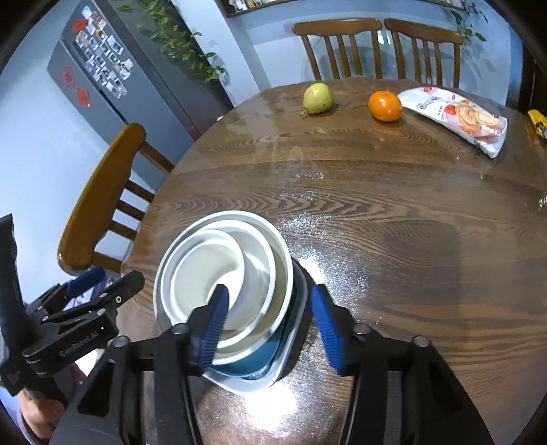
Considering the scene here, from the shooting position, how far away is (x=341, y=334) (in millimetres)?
70

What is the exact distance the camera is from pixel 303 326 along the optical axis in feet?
0.635

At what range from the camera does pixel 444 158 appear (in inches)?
8.74

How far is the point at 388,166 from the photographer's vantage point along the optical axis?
0.249 metres

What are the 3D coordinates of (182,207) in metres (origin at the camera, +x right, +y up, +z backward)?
(-0.158, 0.048, -0.350)

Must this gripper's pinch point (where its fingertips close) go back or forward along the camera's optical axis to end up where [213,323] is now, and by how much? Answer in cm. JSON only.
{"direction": "back", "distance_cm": 4.3}

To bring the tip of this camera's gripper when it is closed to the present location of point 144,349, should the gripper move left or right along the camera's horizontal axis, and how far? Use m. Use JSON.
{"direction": "left", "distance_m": 0.053}

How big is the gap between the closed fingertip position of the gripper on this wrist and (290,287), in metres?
0.022

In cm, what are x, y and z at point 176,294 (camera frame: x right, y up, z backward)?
(-8.3, -5.2, -16.6)

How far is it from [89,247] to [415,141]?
60.8 cm

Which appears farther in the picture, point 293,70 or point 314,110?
point 293,70

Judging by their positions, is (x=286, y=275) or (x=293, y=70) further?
(x=293, y=70)

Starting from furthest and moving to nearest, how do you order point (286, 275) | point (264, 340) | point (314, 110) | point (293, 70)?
point (293, 70) → point (314, 110) → point (286, 275) → point (264, 340)

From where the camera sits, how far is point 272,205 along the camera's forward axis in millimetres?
281

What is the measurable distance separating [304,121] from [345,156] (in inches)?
5.19

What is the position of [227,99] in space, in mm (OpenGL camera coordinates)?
(-306, 936, -1223)

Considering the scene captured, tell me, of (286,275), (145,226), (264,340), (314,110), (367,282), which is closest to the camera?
(264,340)

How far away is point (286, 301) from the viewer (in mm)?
143

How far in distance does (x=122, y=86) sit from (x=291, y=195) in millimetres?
1178

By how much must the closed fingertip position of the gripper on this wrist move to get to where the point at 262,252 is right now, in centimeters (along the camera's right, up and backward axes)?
(-0.8, 2.2, -4.1)

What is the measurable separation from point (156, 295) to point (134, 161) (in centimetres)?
163.6

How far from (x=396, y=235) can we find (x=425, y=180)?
0.330 feet

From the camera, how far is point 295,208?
0.872ft

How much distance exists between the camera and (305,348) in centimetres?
18.2

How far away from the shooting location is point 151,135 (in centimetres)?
105.1

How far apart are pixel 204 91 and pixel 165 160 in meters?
0.803

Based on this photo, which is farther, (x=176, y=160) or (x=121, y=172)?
(x=176, y=160)
